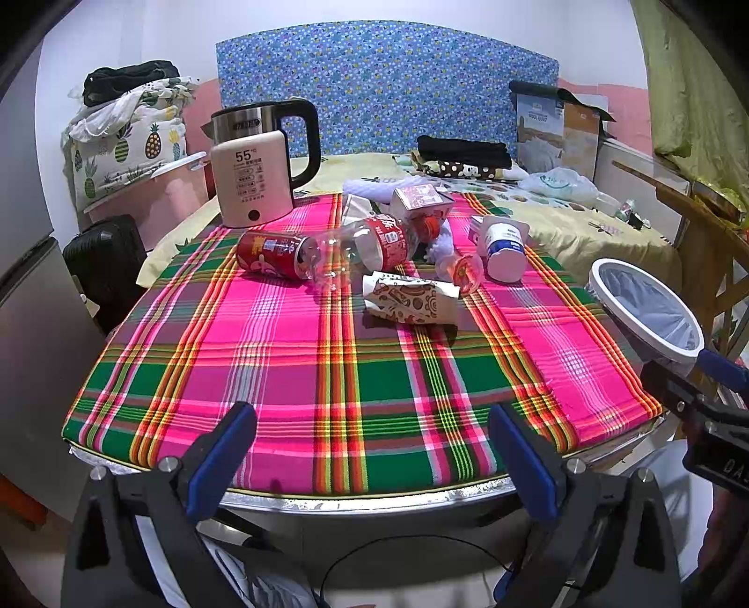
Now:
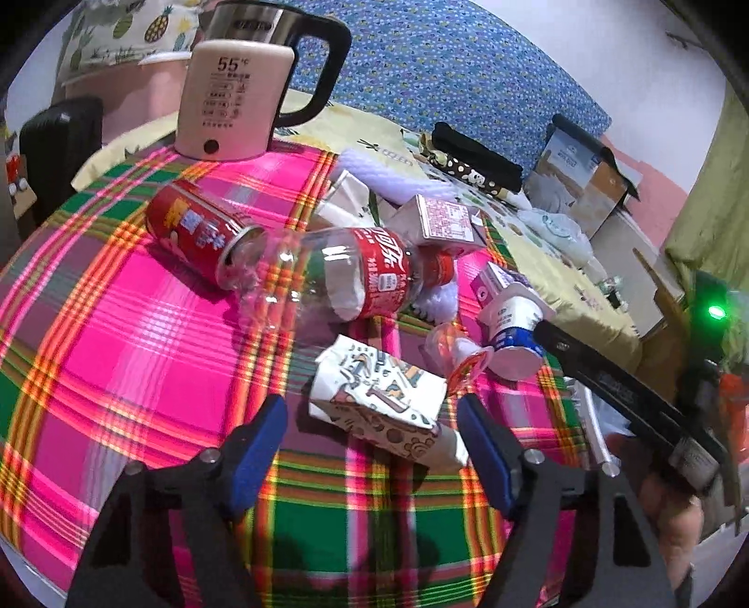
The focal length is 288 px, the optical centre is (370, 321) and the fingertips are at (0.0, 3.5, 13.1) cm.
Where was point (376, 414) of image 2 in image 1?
[400, 291]
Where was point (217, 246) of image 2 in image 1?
[291, 251]
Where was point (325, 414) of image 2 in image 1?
[375, 305]
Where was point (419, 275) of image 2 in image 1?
[412, 230]
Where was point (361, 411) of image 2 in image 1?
[393, 294]
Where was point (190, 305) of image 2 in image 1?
[282, 292]
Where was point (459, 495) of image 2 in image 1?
[486, 346]
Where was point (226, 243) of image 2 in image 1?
[295, 248]
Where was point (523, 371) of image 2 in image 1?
[517, 270]
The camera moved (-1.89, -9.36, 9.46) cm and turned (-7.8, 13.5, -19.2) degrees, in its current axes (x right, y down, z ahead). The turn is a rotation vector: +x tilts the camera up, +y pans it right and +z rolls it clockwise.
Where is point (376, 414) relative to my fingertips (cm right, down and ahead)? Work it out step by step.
Same point in image 1: (400, 291)
Lens distortion: small
Without the rotation = (400, 291) rotated by (7.8, -13.5, 19.2) degrees = (348, 252)
Parallax in y = 252 - 414 = -162 px
Pixels from centre = 252 - 321 = -69 px
Depth = (focal length * move down - pixels from centre * move ahead) / parallax = (288 * (-9.36) - (-69) * 9.46) / (-162) = (-2695.68 - (-652.74)) / (-162) = -2042.94 / (-162) = 12.6 cm
Right of the camera ~ 0.2 cm
Down from the camera ~ 4.3 cm
Offset = (right, down, depth) - fingertips = (0.2, 4.3, 12.6) - (0.0, 3.5, 13.1) = (0.2, 0.8, -0.5) cm
Is that point where the fingertips would close? yes
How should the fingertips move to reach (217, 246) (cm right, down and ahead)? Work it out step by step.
Same point in image 1: (291, 251)
Lens distortion: large, but it has little effect on this depth
Without the rotation = (291, 251) rotated by (7.8, -13.5, 19.2) degrees = (246, 162)
Parallax in y = 162 - 246 = -84 px
Pixels from centre = 162 - 321 = -159 px
Depth = (focal length * move down - pixels from centre * move ahead) / parallax = (288 * (-9.36) - (-159) * 9.46) / (-84) = (-2695.68 - (-1504.14)) / (-84) = -1191.54 / (-84) = 14.2 cm
Right of the camera ~ -8.6 cm
Down from the camera ~ -4.3 cm
Offset = (right, down, depth) - fingertips = (-8.6, -4.3, 14.2) - (0.0, 3.5, 13.1) = (-8.6, -7.8, 1.1) cm
Is that point where the fingertips would close? no
